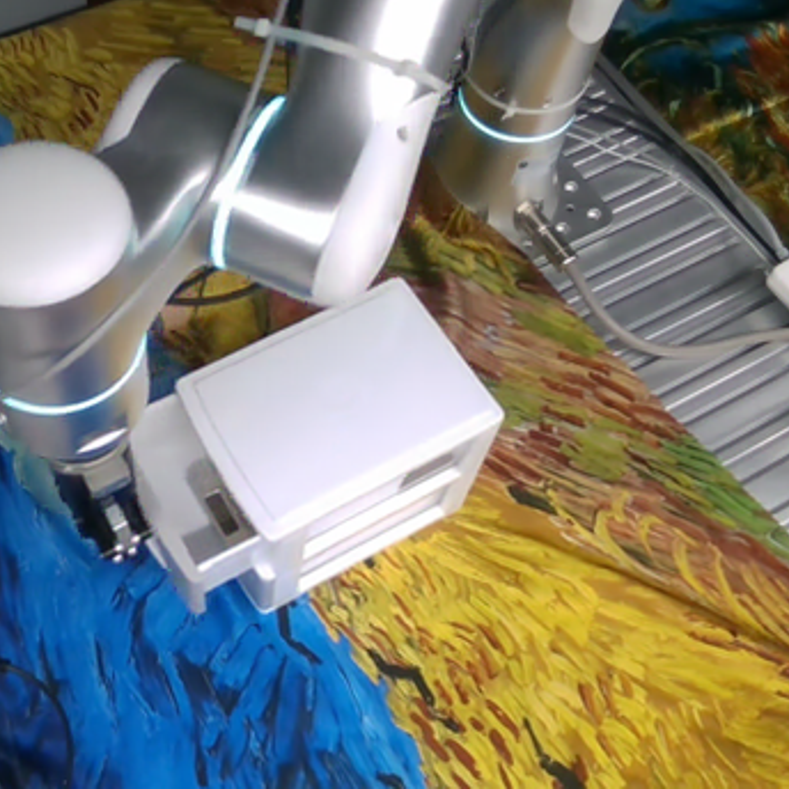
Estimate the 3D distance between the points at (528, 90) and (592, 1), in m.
0.126
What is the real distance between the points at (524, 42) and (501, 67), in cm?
4.0
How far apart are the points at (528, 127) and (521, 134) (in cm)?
1.2
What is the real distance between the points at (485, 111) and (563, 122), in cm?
8.2
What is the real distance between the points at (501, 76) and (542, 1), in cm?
9.9
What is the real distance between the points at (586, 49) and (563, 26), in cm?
4.6
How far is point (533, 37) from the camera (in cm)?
98.6
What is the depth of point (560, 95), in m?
1.042
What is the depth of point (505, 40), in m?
1.009
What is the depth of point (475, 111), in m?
1.097
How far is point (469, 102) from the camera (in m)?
1.103
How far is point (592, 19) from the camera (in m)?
0.952
